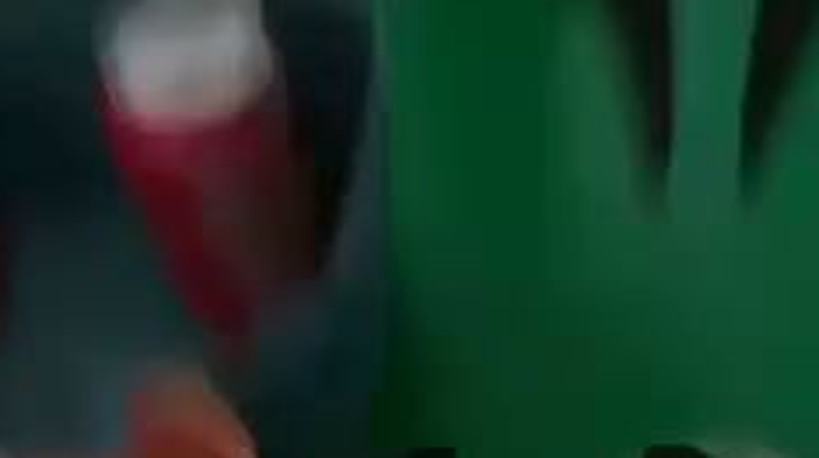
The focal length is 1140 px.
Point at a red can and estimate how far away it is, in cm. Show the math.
Location: (190, 64)
Edges: (128, 175), (287, 134)
Size in pixels = √((287 - 128)² + (175 - 134)²) = 164 px
Actual size ≈ 4.7 cm
Depth = focal length × actual size / size in pixels = 1140 × 4.7 / 164 = 32.7 cm
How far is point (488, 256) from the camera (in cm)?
41.9
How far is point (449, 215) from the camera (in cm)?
43.3
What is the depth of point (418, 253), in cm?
42.5
